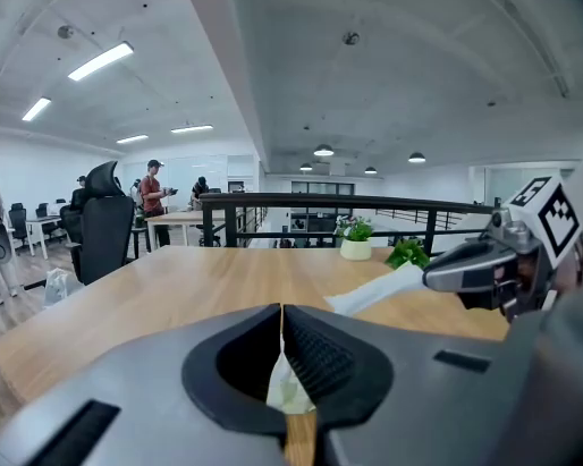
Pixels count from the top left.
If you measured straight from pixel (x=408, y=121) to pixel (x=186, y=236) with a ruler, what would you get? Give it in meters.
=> 6.43 m
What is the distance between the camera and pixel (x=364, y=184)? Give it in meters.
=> 7.65 m
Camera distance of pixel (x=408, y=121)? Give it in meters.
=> 4.01 m
